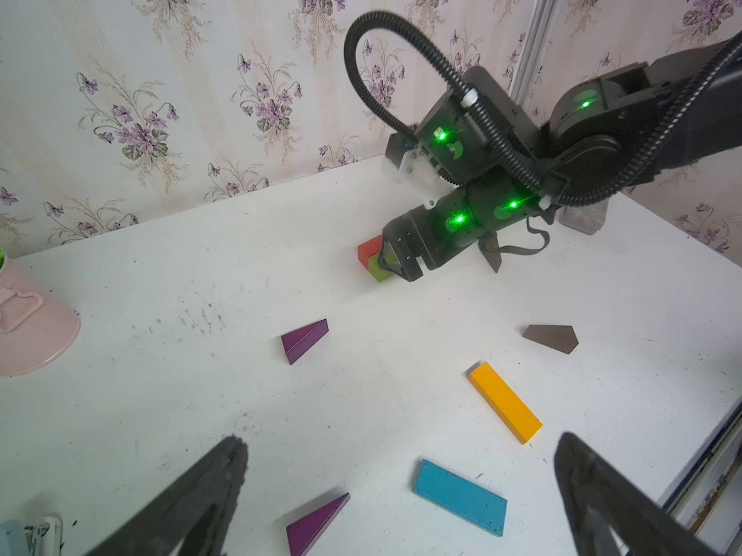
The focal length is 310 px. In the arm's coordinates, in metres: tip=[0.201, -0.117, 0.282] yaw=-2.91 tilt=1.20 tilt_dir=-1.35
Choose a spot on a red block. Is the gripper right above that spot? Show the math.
Red block: at (370, 247)
Where the gripper would land: (388, 534)
Gap right in the image ≈ -0.038 m
Gap up in the image ≈ 0.331 m
Image right, in the arm's axes = (cos(yaw), sin(yaw)) = (cos(-2.91), sin(-2.91)) = (-0.973, -0.230)
Image up, in the arm's axes = (-sin(yaw), cos(yaw)) = (0.230, -0.973)
Move = gap right × image right + gap up × image up = -0.038 × (-0.973, -0.230) + 0.331 × (0.230, -0.973) = (0.113, -0.313) m
Goal = tip + move = (0.201, -0.117) + (0.113, -0.313) = (0.314, -0.430) m
Distance to move = √(0.113² + (-0.313)²) = 0.333 m
Lined up (within 0.02 m)? 0.333 ≥ 0.02, so no
